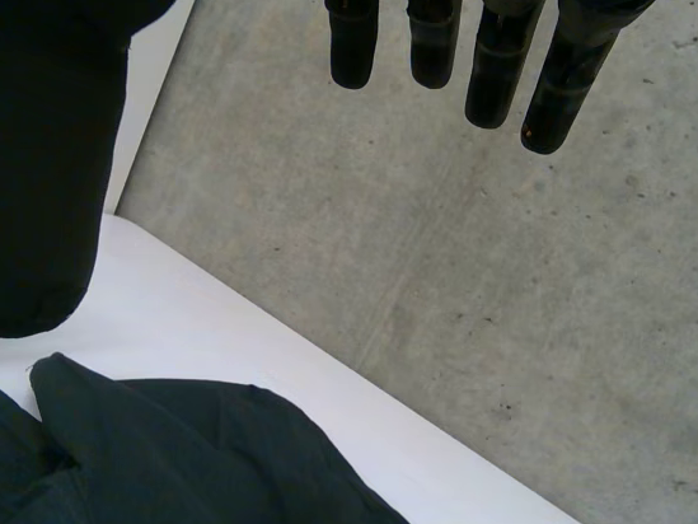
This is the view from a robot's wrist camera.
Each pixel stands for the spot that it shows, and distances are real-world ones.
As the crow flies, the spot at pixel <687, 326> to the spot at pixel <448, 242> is 30 cm.
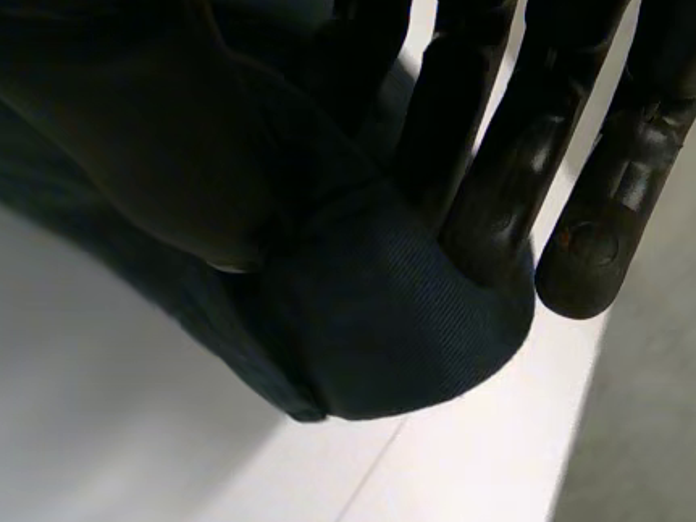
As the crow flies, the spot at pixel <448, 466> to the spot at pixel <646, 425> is 53 cm.
